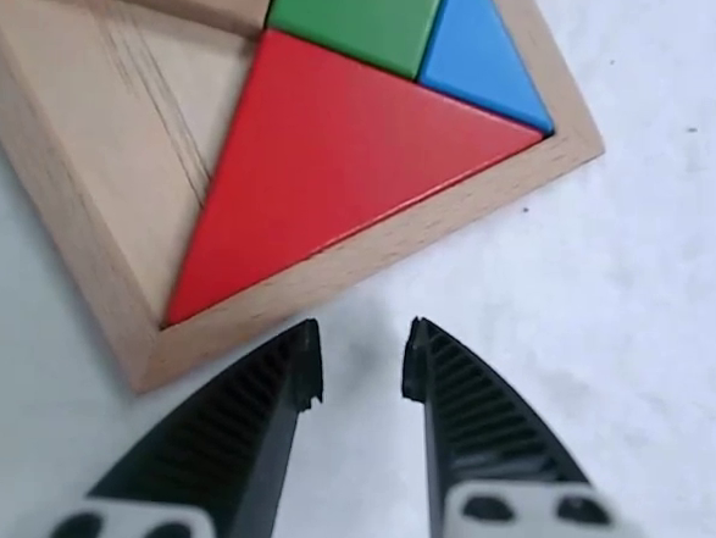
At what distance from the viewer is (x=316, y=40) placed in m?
0.116

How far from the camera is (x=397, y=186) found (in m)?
0.119

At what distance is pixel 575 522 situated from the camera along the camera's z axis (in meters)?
0.073

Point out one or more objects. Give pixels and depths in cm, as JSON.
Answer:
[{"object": "blue triangle", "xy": [488, 61], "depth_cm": 12.1}, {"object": "red triangle", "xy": [333, 144], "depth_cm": 11.8}]

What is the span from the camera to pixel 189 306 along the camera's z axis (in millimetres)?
116

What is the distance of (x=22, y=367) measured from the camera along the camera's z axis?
121 millimetres

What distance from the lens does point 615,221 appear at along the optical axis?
135mm

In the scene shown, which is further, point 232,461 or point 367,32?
point 367,32

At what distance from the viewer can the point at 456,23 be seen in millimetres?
120

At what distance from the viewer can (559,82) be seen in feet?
0.407

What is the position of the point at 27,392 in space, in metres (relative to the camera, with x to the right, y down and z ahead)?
(-0.072, 0.027, 0.121)

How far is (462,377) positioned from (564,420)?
0.045 m

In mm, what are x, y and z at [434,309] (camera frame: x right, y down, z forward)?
(18, 10, 130)

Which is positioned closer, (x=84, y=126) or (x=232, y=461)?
(x=232, y=461)

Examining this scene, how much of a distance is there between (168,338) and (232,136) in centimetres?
4.5

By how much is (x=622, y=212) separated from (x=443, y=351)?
0.061 metres

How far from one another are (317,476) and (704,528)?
0.324ft
